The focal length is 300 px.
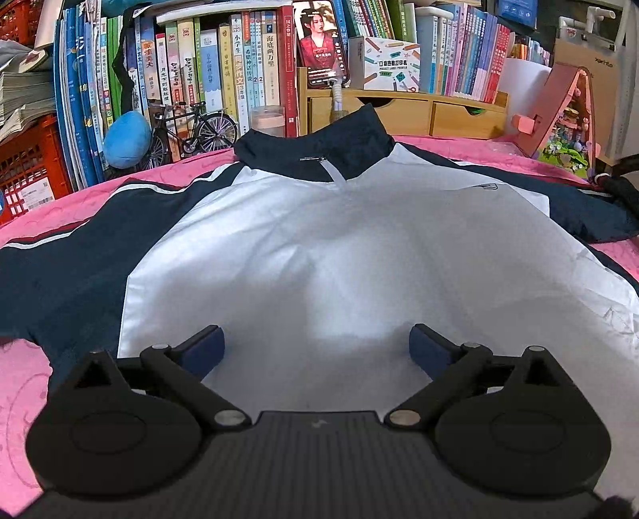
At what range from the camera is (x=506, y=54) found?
1.519ft

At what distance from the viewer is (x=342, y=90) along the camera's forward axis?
1.340 feet

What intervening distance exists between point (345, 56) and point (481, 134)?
13.06 inches

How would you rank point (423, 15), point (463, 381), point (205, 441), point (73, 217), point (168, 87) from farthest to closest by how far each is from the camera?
point (423, 15), point (168, 87), point (73, 217), point (463, 381), point (205, 441)

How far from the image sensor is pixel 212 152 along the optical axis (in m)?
0.392

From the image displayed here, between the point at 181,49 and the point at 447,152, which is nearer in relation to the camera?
the point at 181,49

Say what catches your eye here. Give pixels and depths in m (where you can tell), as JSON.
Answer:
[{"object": "pink bedcover", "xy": [459, 146], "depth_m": 0.460}, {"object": "bookshelf", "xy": [224, 68], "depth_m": 0.365}, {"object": "navy-and-white jacket", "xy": [320, 248]}]

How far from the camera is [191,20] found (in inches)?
11.35

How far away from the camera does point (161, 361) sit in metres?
0.082

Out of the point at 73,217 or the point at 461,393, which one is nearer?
the point at 461,393

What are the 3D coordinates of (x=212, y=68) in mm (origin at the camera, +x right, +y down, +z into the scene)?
(-158, -283, 357)

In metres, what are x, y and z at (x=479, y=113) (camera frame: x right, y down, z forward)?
(0.335, -0.302, 0.504)

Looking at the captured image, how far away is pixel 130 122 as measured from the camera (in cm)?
29.8

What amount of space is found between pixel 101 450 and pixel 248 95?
0.463 metres

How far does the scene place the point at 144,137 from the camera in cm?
31.7

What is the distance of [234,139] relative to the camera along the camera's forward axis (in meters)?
0.421

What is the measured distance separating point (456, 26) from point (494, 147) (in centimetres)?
26.1

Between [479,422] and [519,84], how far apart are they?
725 mm
